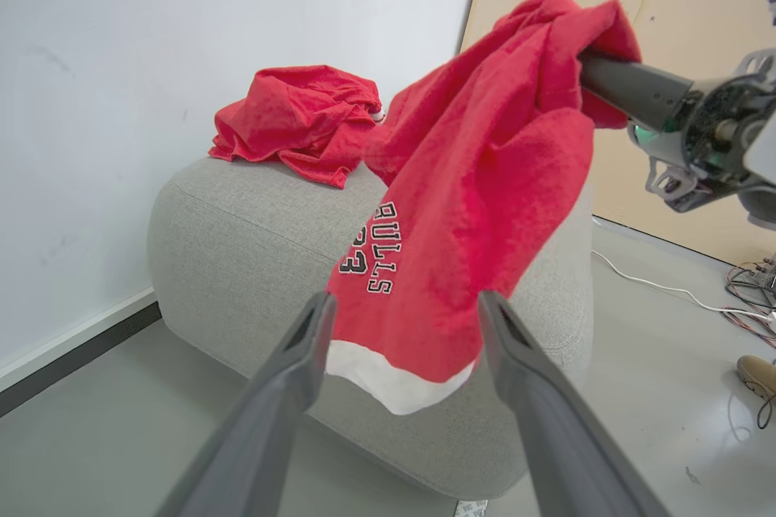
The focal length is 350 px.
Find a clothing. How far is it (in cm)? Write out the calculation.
Position in the image: (299, 123)
Opposite edges: (287, 164), (311, 66)
Span in the image = √((311 − 287)² + (164 − 66)²) = 101 px
Real span ≈ 12.6 cm
Distance from the camera = focal length × real span ÷ span in the image = 350 × 12.6 ÷ 101 = 43.7 cm
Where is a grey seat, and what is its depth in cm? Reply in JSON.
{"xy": [251, 230], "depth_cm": 37.9}
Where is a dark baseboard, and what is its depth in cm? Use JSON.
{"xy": [79, 356], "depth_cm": 53.0}
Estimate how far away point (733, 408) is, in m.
0.738
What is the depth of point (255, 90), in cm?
39.3
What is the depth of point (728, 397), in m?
0.763
